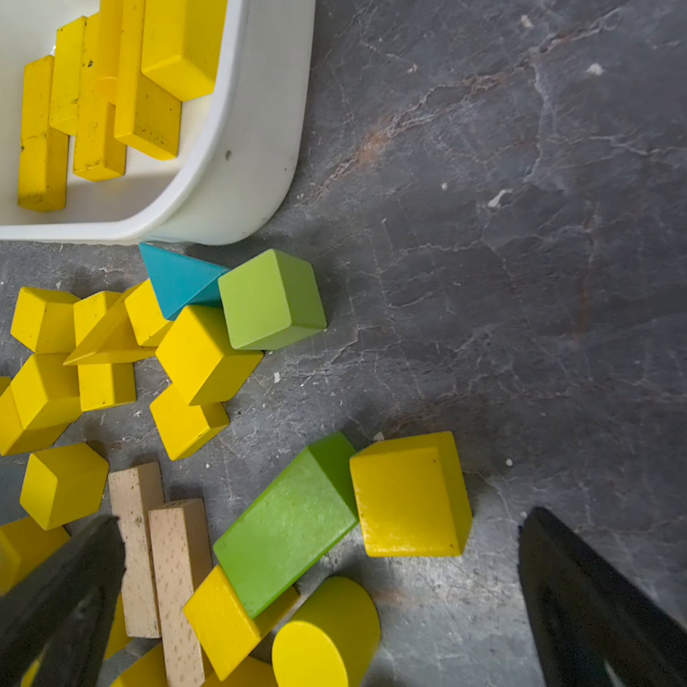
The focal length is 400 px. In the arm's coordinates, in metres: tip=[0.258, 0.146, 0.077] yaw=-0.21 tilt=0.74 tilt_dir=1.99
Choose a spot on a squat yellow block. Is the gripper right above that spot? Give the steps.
Squat yellow block: at (409, 498)
Spot straight below the gripper: (373, 501)
Gap right in the image ≈ 0.012 m
Gap up in the image ≈ 0.003 m
Image right, in the arm's axes = (cos(yaw), sin(yaw)) = (cos(-0.21), sin(-0.21)) = (0.978, -0.208)
Image up, in the arm's axes = (-sin(yaw), cos(yaw)) = (0.208, 0.978)
Move = gap right × image right + gap up × image up = 0.012 × (0.978, -0.208) + 0.003 × (0.208, 0.978) = (0.012, 0.000) m
Goal = tip + move = (0.258, 0.146) + (0.012, 0.000) = (0.270, 0.146) m
Distance to move = √(0.012² + 0.000²) = 0.012 m
Lined up (within 0.02 m)? 0.012 < 0.02, so yes
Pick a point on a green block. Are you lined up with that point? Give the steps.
Green block: at (285, 529)
Spot straight below the gripper: (373, 501)
Gap right in the image ≈ -0.034 m
Gap up in the image ≈ -0.014 m
Image right, in the arm's axes = (cos(yaw), sin(yaw)) = (cos(-0.21), sin(-0.21)) = (0.978, -0.208)
Image up, in the arm's axes = (-sin(yaw), cos(yaw)) = (0.208, 0.978)
Move = gap right × image right + gap up × image up = -0.034 × (0.978, -0.208) + (-0.014) × (0.208, 0.978) = (-0.036, -0.007) m
Goal = tip + move = (0.258, 0.146) + (-0.036, -0.007) = (0.222, 0.139) m
Distance to move = √((-0.036)² + (-0.007)²) = 0.037 m
Lined up (within 0.02 m)? 0.037 ≥ 0.02, so no
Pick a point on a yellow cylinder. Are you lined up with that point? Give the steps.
Yellow cylinder: at (328, 634)
Spot straight below the gripper: (373, 501)
Gap right in the image ≈ -0.017 m
Gap up in the image ≈ -0.044 m
Image right, in the arm's axes = (cos(yaw), sin(yaw)) = (cos(-0.21), sin(-0.21)) = (0.978, -0.208)
Image up, in the arm's axes = (-sin(yaw), cos(yaw)) = (0.208, 0.978)
Move = gap right × image right + gap up × image up = -0.017 × (0.978, -0.208) + (-0.044) × (0.208, 0.978) = (-0.026, -0.039) m
Goal = tip + move = (0.258, 0.146) + (-0.026, -0.039) = (0.232, 0.107) m
Distance to move = √((-0.026)² + (-0.039)²) = 0.047 m
Lined up (within 0.02 m)? 0.047 ≥ 0.02, so no
